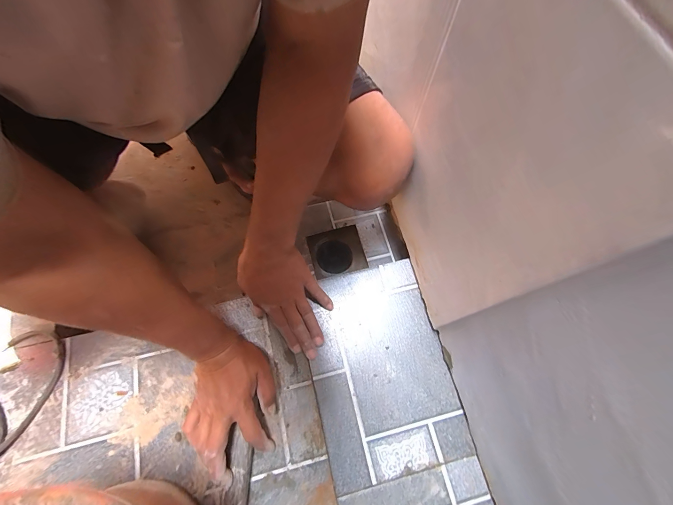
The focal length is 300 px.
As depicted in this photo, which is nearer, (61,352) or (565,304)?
(565,304)

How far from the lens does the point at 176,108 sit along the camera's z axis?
0.25m

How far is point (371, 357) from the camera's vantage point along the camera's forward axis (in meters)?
0.48

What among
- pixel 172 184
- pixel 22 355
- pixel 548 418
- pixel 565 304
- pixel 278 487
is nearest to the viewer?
pixel 565 304

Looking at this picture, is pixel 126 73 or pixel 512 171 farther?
pixel 512 171

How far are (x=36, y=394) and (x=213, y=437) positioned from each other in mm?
292

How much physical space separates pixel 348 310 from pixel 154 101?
0.38 m

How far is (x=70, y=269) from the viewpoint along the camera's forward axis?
0.818 ft

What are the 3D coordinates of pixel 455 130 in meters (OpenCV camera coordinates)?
(0.123, -0.126, 0.311)

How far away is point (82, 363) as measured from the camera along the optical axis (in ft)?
1.50

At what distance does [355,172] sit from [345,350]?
277mm

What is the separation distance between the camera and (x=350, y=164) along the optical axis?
37.8cm

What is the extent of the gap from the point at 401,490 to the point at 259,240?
15.70 inches

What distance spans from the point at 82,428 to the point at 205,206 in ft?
1.41

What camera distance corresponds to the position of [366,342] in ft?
1.59

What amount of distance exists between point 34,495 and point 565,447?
450 millimetres

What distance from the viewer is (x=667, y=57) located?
5.36 inches

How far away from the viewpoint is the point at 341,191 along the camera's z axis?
16.10 inches

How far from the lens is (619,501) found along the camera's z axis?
231 mm

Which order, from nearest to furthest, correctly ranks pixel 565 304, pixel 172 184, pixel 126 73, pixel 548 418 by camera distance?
pixel 126 73 < pixel 565 304 < pixel 548 418 < pixel 172 184

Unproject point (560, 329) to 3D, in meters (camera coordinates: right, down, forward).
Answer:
(0.181, 0.062, 0.242)

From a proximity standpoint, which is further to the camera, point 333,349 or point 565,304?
point 333,349

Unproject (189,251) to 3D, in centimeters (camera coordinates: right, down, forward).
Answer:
(-31.0, -0.1, 63.1)
